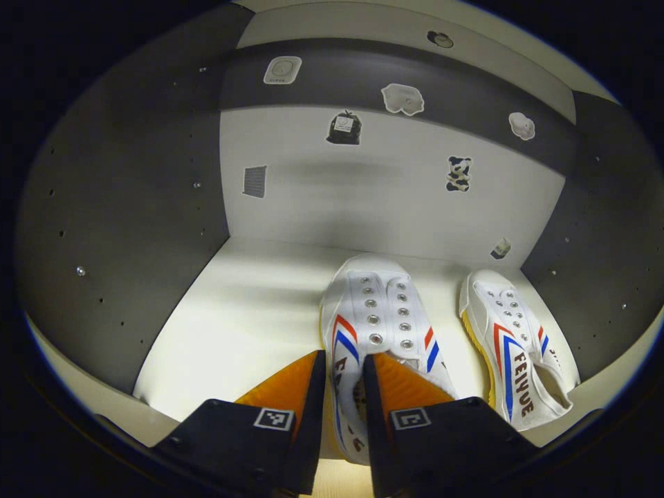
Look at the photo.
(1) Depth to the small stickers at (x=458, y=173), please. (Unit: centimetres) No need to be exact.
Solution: 22 centimetres
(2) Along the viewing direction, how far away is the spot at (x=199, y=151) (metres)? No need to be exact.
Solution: 0.20 metres
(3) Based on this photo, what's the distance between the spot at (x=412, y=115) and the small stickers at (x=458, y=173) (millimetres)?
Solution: 96 millimetres
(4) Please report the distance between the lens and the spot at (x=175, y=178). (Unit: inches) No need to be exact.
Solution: 7 inches
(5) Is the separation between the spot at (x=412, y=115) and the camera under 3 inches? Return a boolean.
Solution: False
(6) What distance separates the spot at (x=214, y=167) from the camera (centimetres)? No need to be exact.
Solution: 23 centimetres
